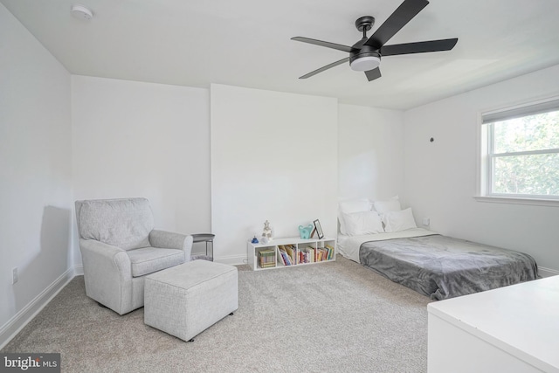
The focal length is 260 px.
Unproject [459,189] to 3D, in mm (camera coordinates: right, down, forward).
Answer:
(2712, 39, 3955)

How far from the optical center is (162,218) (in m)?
3.54

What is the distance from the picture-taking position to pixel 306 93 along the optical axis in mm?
3863

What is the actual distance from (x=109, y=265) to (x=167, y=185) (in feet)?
4.98

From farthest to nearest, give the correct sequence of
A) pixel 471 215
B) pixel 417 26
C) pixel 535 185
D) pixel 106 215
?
pixel 471 215, pixel 535 185, pixel 106 215, pixel 417 26

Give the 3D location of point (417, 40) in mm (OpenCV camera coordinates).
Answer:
(1265, -1332, 2402)

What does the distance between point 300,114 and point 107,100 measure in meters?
2.56

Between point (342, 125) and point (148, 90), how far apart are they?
2982 millimetres

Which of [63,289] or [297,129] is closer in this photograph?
[63,289]

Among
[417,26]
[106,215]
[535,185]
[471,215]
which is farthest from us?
[471,215]

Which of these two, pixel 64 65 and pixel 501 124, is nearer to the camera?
pixel 64 65

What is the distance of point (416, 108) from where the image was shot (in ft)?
15.3

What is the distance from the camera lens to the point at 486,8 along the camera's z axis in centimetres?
195

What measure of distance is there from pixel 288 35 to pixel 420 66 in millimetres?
1628

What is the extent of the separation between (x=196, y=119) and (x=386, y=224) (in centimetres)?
335

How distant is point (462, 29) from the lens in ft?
7.28

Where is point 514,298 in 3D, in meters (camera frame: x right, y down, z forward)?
(0.76, 0.36, 0.85)

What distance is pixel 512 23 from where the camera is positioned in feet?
7.01

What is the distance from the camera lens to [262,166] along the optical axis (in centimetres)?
377

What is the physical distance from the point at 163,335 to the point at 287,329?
3.08 ft

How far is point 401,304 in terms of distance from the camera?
2.49 m

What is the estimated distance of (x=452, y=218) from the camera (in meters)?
4.07

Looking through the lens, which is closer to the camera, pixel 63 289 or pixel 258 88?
pixel 63 289
